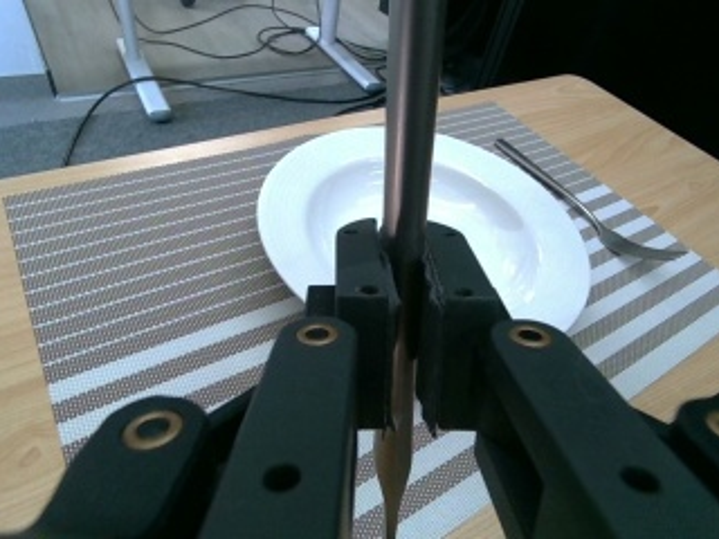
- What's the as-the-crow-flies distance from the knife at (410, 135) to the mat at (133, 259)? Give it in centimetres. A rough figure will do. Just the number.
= 25
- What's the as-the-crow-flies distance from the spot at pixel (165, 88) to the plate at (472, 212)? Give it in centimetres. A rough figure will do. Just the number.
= 155
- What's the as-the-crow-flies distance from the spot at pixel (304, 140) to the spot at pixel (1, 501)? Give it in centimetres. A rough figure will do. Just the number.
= 31
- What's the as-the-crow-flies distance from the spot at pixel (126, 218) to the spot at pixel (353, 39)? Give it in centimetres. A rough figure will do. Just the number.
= 206
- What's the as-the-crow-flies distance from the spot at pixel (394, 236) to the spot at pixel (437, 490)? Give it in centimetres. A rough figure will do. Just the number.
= 18
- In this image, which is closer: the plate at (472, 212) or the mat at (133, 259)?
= mat
